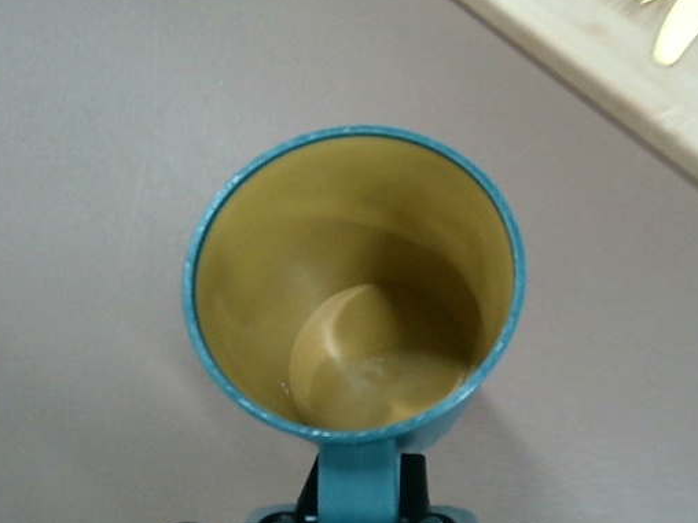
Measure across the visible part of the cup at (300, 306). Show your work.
Physical size ≈ 7.4 cm
Opposite edges: (190, 249), (468, 395)
Size in the image = √((468 − 190)² + (395 − 249)²) = 314 px
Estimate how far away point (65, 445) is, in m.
0.24
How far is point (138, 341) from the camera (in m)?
0.26
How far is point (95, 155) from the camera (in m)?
0.29
